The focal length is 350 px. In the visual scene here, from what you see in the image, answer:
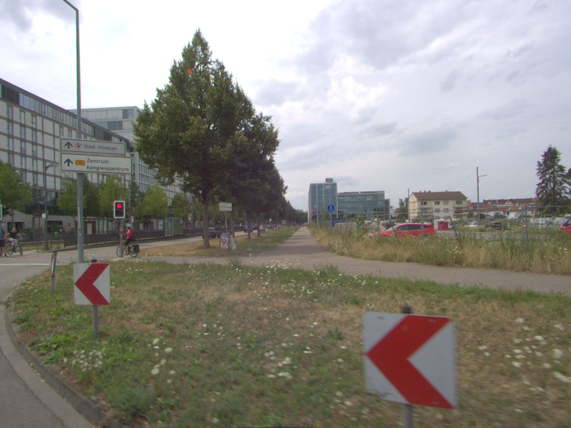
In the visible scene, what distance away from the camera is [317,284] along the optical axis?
29.1ft

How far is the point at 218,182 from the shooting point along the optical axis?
21870 millimetres

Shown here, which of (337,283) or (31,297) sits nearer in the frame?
(31,297)

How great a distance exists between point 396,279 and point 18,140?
81721 millimetres

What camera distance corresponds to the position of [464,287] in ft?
27.1

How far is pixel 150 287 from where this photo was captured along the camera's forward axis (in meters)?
8.88

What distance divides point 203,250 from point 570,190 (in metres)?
92.1

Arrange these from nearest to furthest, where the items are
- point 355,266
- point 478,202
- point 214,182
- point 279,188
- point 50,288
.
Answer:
point 50,288
point 355,266
point 214,182
point 279,188
point 478,202

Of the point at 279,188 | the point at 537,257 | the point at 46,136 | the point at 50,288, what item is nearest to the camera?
the point at 50,288

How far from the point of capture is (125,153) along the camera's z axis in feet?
44.9

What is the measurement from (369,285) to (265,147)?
1664cm

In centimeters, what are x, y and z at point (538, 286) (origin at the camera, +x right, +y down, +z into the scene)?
(603, 168, 852)

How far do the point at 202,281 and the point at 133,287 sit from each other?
6.06 ft

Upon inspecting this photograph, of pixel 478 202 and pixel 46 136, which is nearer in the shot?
pixel 478 202

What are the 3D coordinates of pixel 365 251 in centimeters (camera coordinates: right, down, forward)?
(348, 159, 1535)

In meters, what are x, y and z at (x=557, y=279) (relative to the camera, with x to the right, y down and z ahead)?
(7.13, 1.66, 9.40)

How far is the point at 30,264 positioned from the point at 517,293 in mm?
18878

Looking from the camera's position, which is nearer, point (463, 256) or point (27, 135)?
point (463, 256)

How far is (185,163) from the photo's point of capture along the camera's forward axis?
23160 millimetres

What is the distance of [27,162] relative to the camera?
6971 centimetres

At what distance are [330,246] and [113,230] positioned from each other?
24088 mm

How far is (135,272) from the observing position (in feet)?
37.2

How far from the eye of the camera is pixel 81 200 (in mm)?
46309
